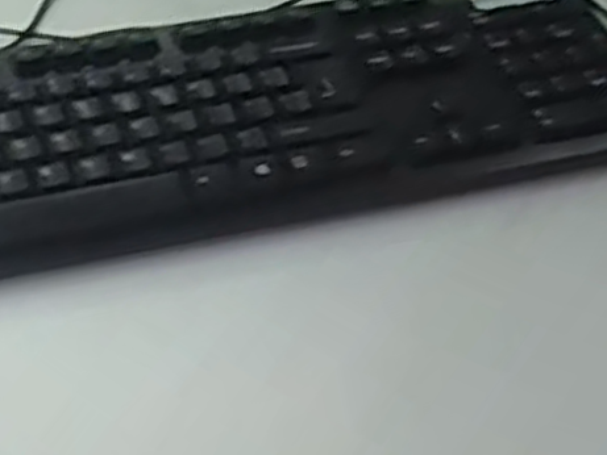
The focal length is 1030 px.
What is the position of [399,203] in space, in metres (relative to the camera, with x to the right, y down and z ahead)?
(0.044, -0.011, 0.493)

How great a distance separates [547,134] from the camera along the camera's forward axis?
0.512 meters

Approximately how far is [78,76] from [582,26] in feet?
0.877

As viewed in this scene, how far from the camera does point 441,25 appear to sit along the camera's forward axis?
553mm

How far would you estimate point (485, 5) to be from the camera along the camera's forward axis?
0.578m

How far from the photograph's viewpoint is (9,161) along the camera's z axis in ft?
1.498

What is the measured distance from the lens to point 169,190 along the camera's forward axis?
45.9cm

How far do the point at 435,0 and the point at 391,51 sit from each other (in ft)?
0.195

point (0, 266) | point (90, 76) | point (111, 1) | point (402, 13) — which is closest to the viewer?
point (0, 266)

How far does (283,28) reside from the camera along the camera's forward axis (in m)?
0.547

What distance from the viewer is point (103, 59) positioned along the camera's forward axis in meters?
0.508

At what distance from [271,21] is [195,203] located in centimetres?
13.7

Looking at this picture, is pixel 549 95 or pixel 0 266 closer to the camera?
pixel 0 266

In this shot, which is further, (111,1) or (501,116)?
(111,1)

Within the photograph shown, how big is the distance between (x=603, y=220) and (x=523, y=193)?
0.162 feet

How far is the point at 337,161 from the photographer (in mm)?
484

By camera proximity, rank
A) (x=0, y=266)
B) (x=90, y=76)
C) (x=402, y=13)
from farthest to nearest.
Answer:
(x=402, y=13)
(x=90, y=76)
(x=0, y=266)

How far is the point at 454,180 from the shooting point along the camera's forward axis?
50.2cm

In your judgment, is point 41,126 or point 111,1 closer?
point 41,126

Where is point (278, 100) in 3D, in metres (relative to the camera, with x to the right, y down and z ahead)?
(-0.012, -0.062, 0.502)

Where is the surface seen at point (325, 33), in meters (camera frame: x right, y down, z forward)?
(0.011, -0.101, 0.541)

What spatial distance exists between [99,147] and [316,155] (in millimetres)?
101

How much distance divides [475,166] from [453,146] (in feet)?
0.049
